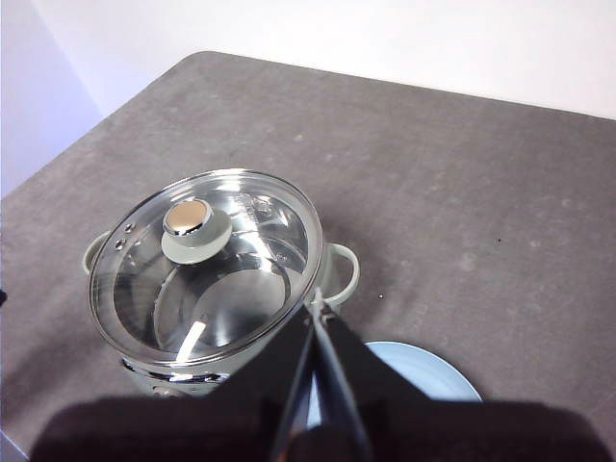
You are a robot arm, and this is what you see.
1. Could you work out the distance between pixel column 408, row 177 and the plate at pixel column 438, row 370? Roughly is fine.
Straight line: 0.30 metres.
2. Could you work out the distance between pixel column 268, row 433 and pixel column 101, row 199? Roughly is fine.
Straight line: 0.76 metres.
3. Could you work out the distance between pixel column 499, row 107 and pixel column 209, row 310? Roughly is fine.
Straight line: 0.56 metres.
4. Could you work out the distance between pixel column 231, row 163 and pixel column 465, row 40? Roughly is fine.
Straight line: 0.43 metres.
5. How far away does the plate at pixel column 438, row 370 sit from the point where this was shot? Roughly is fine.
Around 0.44 metres.
